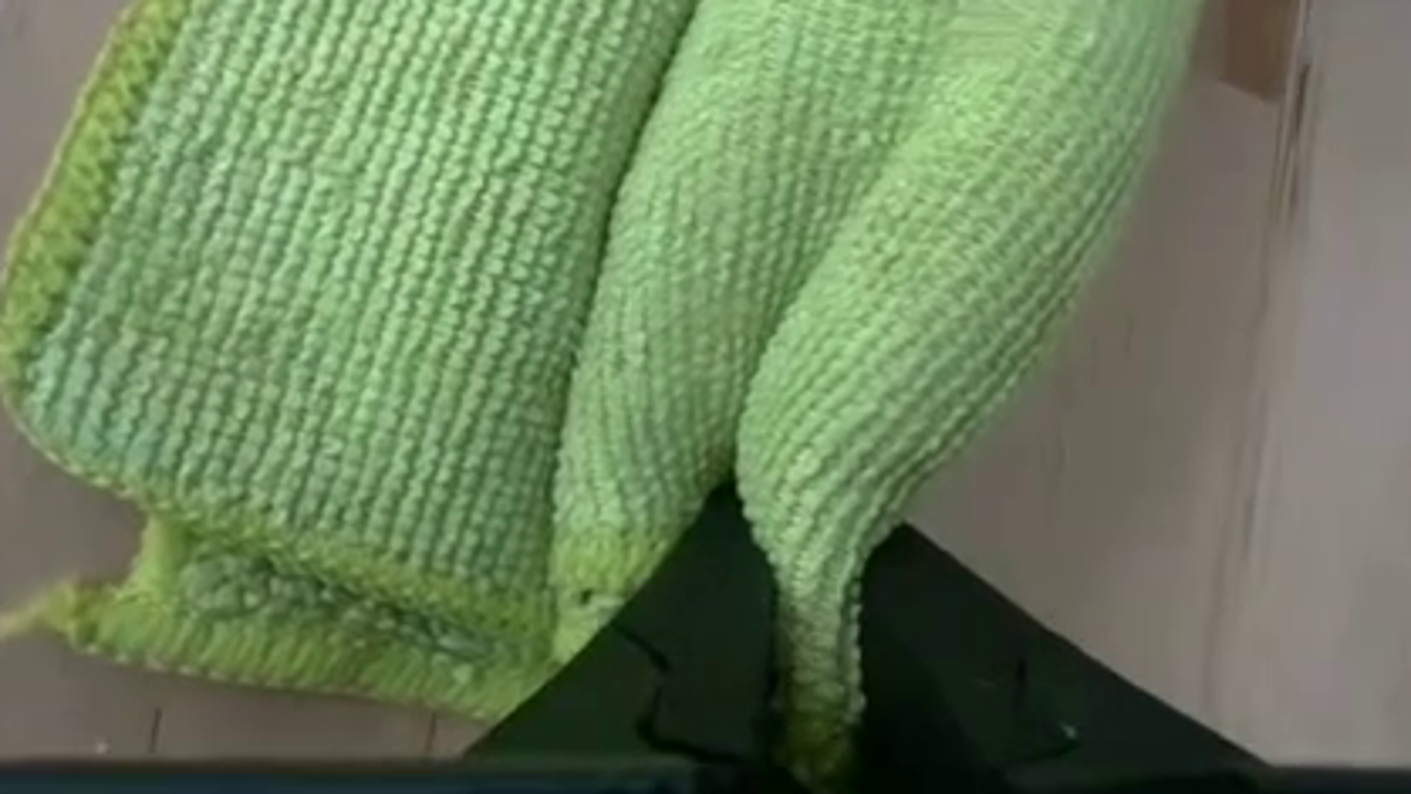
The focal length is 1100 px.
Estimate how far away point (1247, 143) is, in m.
0.123
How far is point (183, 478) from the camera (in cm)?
8.2
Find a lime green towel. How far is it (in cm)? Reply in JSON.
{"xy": [288, 312], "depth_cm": 8.7}
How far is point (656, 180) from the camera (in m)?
0.096
